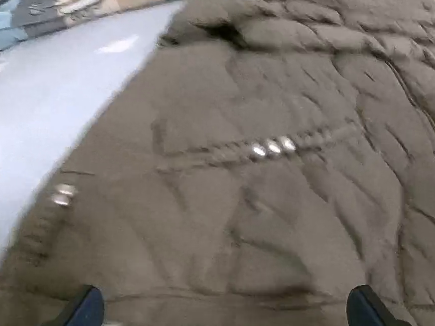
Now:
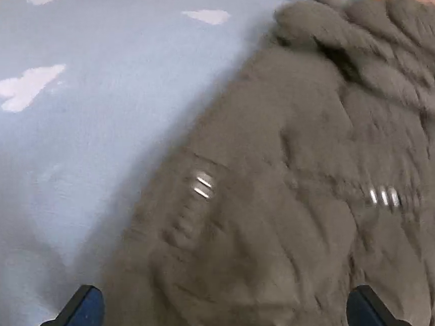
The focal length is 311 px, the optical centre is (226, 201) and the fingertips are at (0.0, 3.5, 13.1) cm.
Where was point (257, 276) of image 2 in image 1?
[113, 271]
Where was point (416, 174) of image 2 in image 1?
[318, 112]
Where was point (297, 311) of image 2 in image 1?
[162, 299]
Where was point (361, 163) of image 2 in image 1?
[241, 123]
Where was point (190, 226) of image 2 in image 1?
[47, 235]
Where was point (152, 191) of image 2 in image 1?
[28, 214]
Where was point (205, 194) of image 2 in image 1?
[65, 202]
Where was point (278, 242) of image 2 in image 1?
[133, 231]
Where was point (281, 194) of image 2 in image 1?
[143, 182]
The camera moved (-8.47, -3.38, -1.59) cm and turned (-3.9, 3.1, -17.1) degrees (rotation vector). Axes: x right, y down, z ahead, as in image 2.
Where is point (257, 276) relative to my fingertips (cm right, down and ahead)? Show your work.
In image 1: (113, 271)
Lens distortion: noticeable, but triangulation still works here
Corrected for the turn = (113, 271) rotated by (3.9, -3.1, 17.1) degrees = (82, 212)
Shift in x = 82 - 257 = -175 px
Pixels from centre = 82 - 226 = -144 px
Depth = (focal length * move right - pixels from centre * move ahead) / shift = (311 * (-8.47) - (-144) * (-1.59)) / (-175) = (-2634.17 - 228.96) / (-175) = -2863.13 / (-175) = 16.4 cm
Right of the camera ≈ 1.7 cm
Down from the camera ≈ 4.1 cm
From the fingertips = (right, down, depth) - fingertips = (1.7, 4.1, 16.4) - (0.0, 3.5, 13.1) = (1.7, 0.6, 3.3) cm
Between the fingers? no
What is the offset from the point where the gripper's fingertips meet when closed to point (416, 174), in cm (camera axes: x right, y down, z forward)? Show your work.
In image 1: (318, 112)
Lens distortion: too large to triangulate
Depth ≈ 21.7 cm
Right of the camera ≈ 15.4 cm
Down from the camera ≈ -2.2 cm
From the fingertips = (right, down, depth) - fingertips = (15.4, -2.2, 21.7) - (0.0, 3.5, 13.1) = (15.4, -5.7, 8.6) cm
Between the fingers? no
